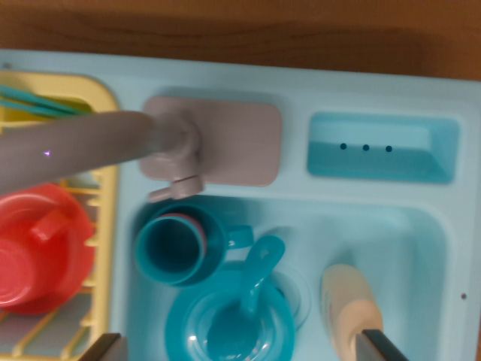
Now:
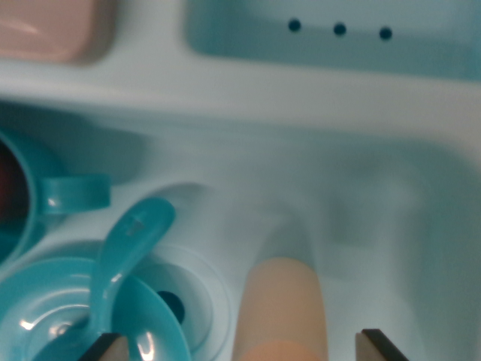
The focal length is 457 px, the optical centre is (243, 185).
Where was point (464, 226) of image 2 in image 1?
[434, 243]
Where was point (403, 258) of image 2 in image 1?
[404, 260]
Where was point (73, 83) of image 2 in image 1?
[259, 192]
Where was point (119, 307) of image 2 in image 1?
[257, 296]
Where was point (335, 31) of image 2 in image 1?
[364, 149]
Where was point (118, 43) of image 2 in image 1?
[279, 174]
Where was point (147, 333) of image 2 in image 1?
[271, 309]
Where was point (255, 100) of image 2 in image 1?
[340, 195]
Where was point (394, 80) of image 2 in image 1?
[400, 183]
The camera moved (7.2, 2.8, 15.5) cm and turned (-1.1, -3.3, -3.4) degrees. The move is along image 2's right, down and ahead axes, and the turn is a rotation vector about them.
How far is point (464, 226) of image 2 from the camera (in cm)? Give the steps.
Same point in image 1: (434, 243)
Lens distortion: small
Without the rotation = (434, 243) rotated by (1.1, 3.3, 3.4) degrees = (462, 248)
Parallax in y = 248 - 226 = 22 px
Pixels from centre = 248 - 185 = 63 px
Depth = (focal length · move down - pixels from centre · move ahead) / parallax = (457 · 2.8 - 63 · 15.5) / 22 = (1279.6 - 976.5) / 22 = 303.1 / 22 = 13.8 cm
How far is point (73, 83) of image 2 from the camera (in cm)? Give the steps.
Same point in image 1: (259, 192)
Lens distortion: small
Without the rotation = (259, 192) rotated by (1.1, 3.3, 3.4) degrees = (285, 185)
Parallax in x = 285 - 73 = 212 px
Pixels from centre = 285 - 243 = 42 px
Depth = (focal length · move right - pixels from centre · move ahead) / parallax = (457 · 7.2 - 42 · 15.5) / 212 = (3290.4 - 651) / 212 = 2639.4 / 212 = 12.5 cm
